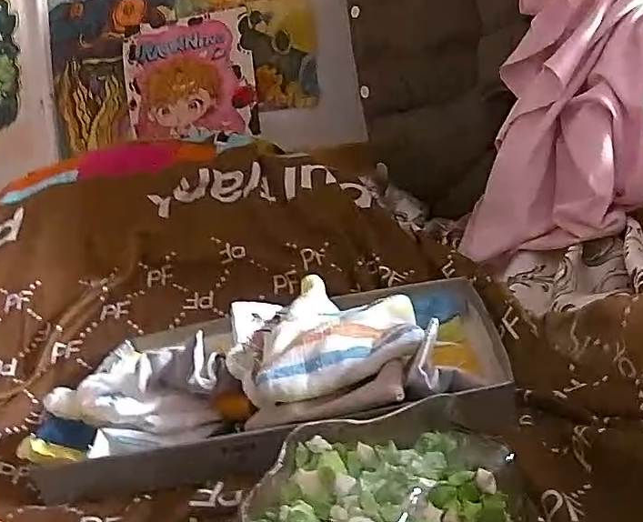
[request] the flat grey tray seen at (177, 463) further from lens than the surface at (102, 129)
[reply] No.
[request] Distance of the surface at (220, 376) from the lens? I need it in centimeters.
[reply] 50.6 centimeters.
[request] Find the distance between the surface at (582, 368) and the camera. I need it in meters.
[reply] 0.444 meters.
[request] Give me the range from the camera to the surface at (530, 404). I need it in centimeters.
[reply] 44.2 centimeters.
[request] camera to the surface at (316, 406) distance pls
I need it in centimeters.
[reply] 41.7 centimeters.
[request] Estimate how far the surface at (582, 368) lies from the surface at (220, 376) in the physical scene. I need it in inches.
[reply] 10.5 inches.
